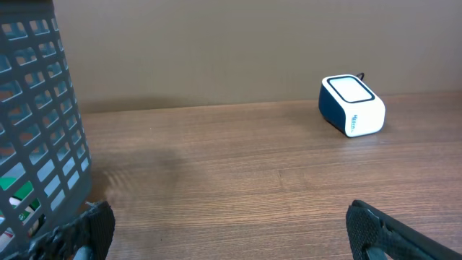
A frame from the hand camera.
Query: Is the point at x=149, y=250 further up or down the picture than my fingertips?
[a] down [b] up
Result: [a]
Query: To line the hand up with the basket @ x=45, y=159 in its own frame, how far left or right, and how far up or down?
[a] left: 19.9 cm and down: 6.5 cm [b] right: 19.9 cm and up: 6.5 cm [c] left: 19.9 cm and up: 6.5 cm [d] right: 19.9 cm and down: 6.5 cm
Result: [a]
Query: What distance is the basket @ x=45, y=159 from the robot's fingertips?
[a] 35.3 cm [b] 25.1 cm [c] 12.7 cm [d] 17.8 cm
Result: [b]
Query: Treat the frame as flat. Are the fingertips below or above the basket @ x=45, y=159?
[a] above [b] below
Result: [b]
